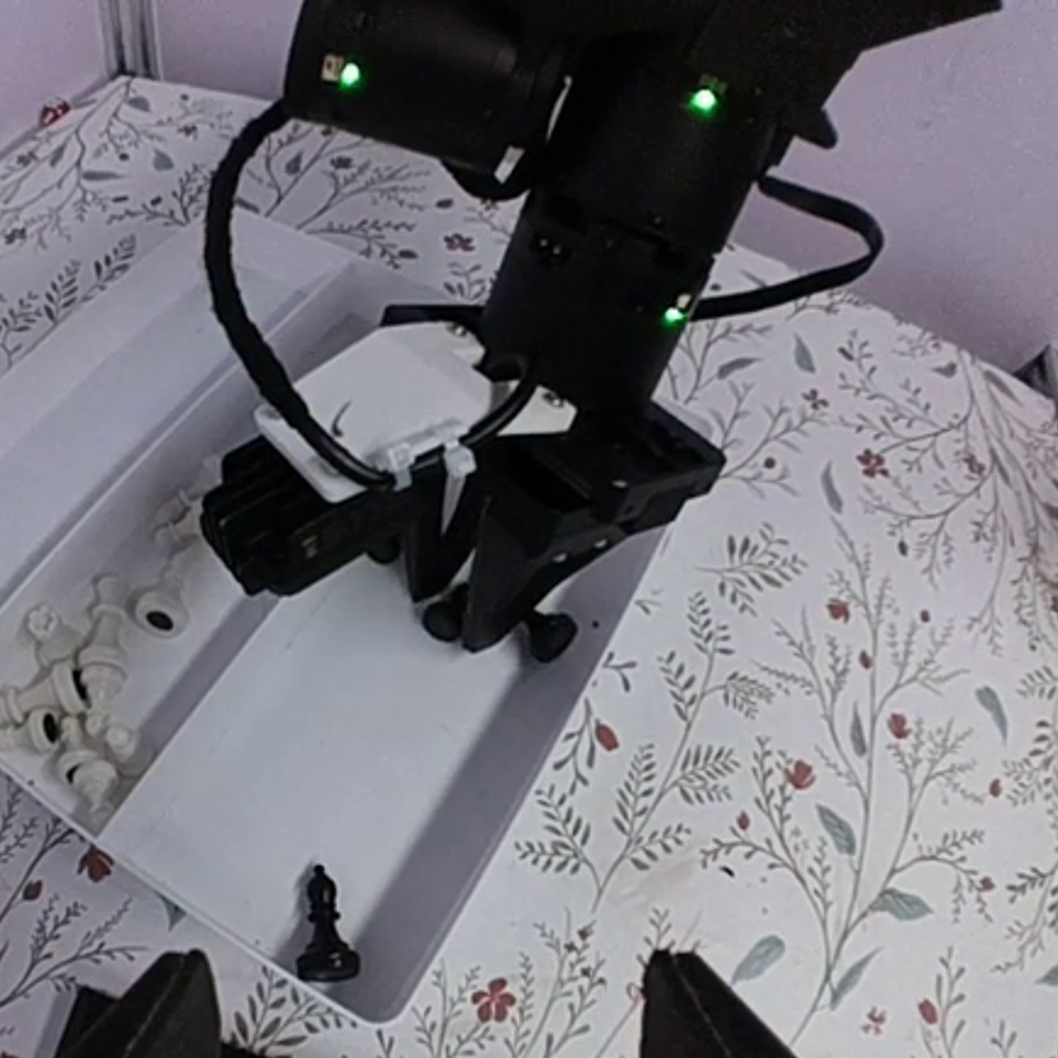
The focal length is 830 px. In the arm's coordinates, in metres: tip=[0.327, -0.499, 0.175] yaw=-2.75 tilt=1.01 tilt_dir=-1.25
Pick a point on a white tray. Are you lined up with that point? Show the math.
White tray: pixel (318, 732)
Where the gripper would land if it went straight down: (382, 1021)
Gap right in the picture: about -0.022 m
Gap up in the picture: about 0.098 m
Picture right, in the arm's axes = (cos(yaw), sin(yaw)) = (cos(-2.75), sin(-2.75)) = (-0.924, -0.382)
Picture up, in the arm's axes = (-sin(yaw), cos(yaw)) = (0.382, -0.924)
Move = gap right * picture right + gap up * picture up = -0.022 * (-0.924, -0.382) + 0.098 * (0.382, -0.924) = (0.058, -0.082) m
New position = tip + move = (0.327, -0.499) + (0.058, -0.082) = (0.385, -0.581) m
Length of the move = sqrt(0.058^2 + (-0.082)^2) = 0.100 m
Lined up (within 0.02 m)? 0.100 >= 0.02, so no
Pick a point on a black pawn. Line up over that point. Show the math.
Black pawn: pixel (327, 961)
Where the gripper would land if it went straight down: (382, 1021)
Gap right in the picture: about -0.016 m
Gap up in the picture: about 0.017 m
Picture right, in the arm's axes = (cos(yaw), sin(yaw)) = (cos(-2.75), sin(-2.75)) = (-0.924, -0.382)
Picture up, in the arm's axes = (-sin(yaw), cos(yaw)) = (0.382, -0.924)
Move = gap right * picture right + gap up * picture up = -0.016 * (-0.924, -0.382) + 0.017 * (0.382, -0.924) = (0.021, -0.010) m
New position = tip + move = (0.327, -0.499) + (0.021, -0.010) = (0.348, -0.509) m
Length of the move = sqrt(0.021^2 + (-0.010)^2) = 0.023 m
Lined up before the move (within 0.02 m)? 0.023 >= 0.02, so no
